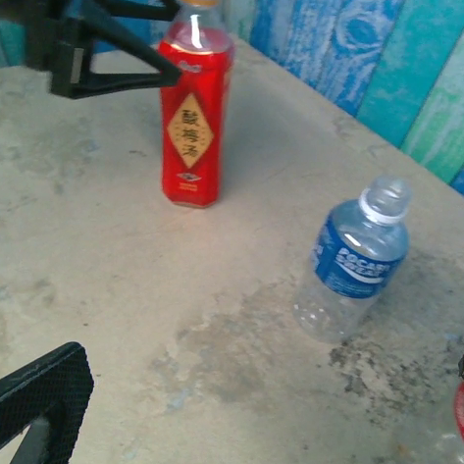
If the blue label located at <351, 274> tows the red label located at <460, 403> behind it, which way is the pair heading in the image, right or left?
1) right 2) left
2
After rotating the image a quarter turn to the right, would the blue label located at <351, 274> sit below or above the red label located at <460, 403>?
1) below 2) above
2
